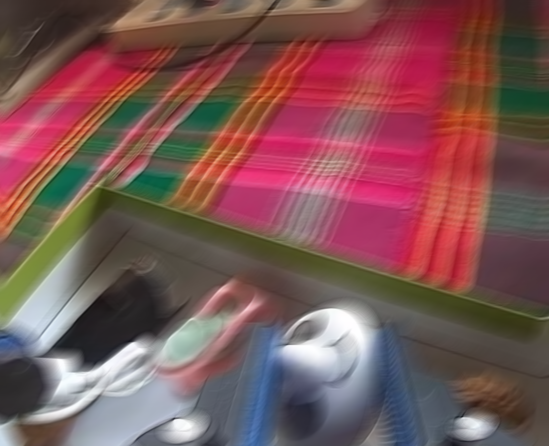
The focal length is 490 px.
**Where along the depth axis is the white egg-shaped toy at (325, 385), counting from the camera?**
11.0 cm

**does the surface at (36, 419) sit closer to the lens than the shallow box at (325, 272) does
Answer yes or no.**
yes

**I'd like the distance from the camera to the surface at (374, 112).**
27.2 cm

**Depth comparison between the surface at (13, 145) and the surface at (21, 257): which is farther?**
the surface at (13, 145)

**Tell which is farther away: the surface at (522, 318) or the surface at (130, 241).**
the surface at (130, 241)

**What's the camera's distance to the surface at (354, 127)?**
26.7 cm

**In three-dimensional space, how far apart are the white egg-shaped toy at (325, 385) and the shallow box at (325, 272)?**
6.6 cm

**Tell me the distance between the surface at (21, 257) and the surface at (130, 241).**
8.1 cm

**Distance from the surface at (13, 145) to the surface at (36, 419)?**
29.9 cm

